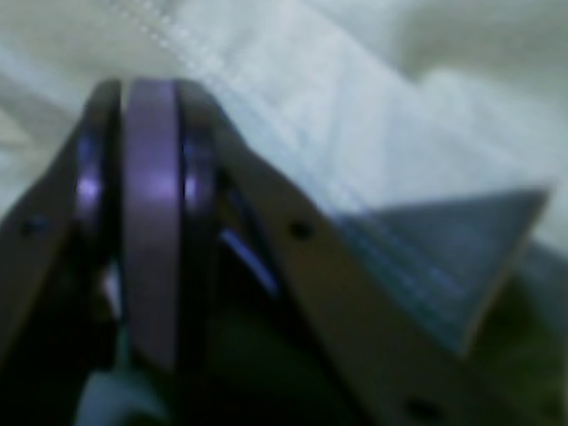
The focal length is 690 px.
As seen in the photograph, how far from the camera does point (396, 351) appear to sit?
0.070 meters

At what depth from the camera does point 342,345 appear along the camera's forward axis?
70 mm

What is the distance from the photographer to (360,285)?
0.259 ft

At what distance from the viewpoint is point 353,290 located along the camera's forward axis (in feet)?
0.256

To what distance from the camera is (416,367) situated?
68mm

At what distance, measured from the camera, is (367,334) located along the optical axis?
72 mm

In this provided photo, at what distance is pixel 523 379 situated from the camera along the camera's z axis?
0.121m

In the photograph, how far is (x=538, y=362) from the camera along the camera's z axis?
0.121 meters

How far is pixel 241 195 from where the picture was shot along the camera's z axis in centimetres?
9.2
